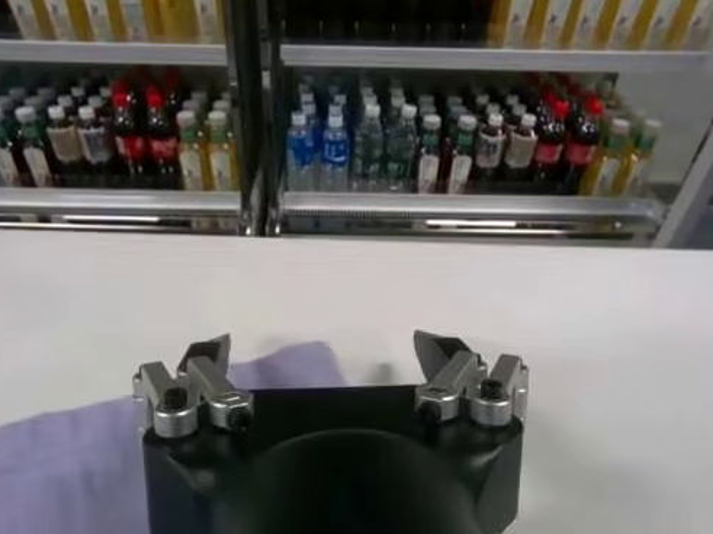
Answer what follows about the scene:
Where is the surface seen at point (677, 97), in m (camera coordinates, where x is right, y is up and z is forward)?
(0.735, 0.388, 1.134)

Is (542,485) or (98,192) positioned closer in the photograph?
(542,485)

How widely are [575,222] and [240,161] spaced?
791mm

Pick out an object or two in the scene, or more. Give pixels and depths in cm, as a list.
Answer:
- cloth (55, 456): 18.4 cm

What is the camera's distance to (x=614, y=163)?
1149 millimetres

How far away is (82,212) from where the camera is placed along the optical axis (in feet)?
3.50

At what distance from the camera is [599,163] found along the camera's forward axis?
1.15 meters

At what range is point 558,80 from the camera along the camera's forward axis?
121.6cm

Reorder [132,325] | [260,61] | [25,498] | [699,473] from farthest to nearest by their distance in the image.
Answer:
[260,61]
[132,325]
[699,473]
[25,498]

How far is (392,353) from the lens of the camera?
241 millimetres

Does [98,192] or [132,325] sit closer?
[132,325]

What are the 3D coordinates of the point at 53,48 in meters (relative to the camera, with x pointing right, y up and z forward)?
(-0.601, 0.433, 0.923)

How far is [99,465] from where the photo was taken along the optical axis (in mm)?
183

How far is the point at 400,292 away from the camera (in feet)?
0.91

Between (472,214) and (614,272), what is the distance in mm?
832

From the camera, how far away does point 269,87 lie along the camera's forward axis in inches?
37.06

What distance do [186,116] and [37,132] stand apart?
0.35 m

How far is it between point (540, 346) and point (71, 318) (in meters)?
0.24
